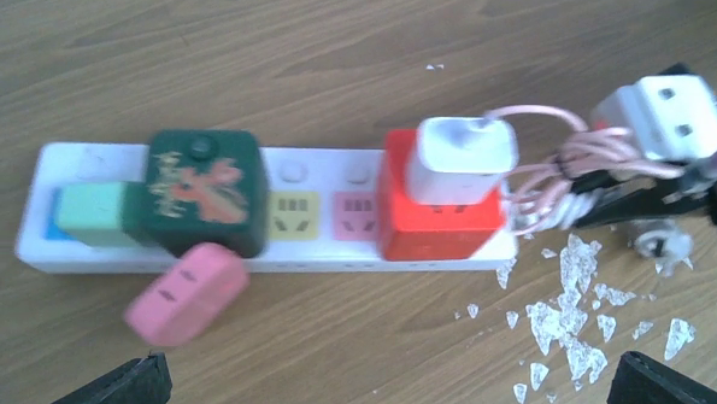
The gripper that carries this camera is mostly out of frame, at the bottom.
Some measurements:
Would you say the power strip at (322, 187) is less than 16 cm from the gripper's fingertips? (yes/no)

no

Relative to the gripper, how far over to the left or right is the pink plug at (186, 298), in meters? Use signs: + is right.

-0.096

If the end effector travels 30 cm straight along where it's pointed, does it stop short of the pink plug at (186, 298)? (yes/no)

no

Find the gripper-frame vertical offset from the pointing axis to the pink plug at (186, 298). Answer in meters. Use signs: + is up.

-0.061

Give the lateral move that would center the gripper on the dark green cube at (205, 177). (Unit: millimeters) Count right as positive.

-87

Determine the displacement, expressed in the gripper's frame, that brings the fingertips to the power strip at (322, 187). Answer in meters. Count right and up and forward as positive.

(-0.039, -0.040, 0.204)

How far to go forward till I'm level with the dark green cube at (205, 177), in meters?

0.143

